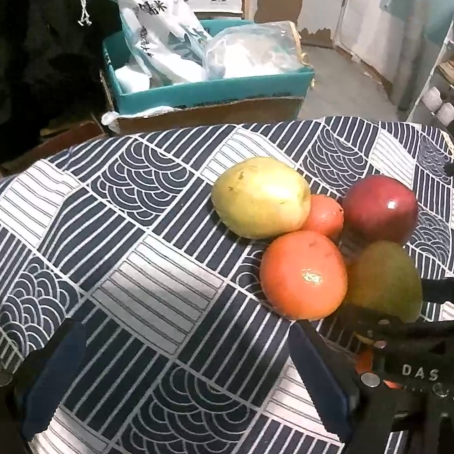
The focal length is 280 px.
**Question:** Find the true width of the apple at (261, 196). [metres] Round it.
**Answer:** 0.07 metres.

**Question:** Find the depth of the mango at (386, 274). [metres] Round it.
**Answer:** 0.16 metres.

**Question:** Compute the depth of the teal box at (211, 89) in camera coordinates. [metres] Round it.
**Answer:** 0.38 metres.

